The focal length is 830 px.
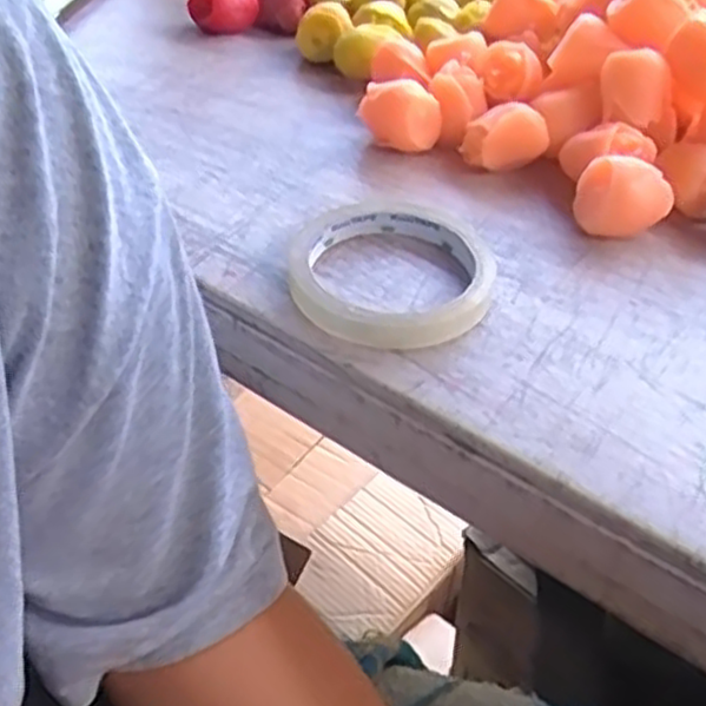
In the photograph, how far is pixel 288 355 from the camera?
359mm

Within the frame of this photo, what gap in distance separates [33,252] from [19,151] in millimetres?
25

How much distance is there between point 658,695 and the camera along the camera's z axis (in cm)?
56.5

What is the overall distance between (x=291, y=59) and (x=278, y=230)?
8.14 inches

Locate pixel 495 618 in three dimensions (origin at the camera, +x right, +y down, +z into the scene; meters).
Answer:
(0.117, 0.218, 0.683)

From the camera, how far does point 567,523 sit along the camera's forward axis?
30.4 centimetres

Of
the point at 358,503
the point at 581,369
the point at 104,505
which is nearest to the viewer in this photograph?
the point at 104,505

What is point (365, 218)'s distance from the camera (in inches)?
15.71

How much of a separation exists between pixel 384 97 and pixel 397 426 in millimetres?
201

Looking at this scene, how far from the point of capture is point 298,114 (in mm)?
501

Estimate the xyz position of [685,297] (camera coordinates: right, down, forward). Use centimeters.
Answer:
(15.1, -2.5, 37.9)

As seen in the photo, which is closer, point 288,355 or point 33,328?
point 33,328

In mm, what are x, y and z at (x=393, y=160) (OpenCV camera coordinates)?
(22, -108, 465)

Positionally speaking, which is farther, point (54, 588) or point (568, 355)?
point (568, 355)

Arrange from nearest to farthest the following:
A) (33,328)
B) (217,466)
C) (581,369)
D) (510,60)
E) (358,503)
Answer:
(33,328), (217,466), (581,369), (510,60), (358,503)

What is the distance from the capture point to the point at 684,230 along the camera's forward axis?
1.396 ft

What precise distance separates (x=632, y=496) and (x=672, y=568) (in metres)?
0.027

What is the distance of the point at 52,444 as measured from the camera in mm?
243

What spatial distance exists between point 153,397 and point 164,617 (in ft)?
0.308

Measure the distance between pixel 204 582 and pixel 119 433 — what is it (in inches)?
3.30

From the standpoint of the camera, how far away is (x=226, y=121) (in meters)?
0.486

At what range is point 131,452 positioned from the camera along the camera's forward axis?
0.275 meters

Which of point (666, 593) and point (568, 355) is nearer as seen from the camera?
point (666, 593)
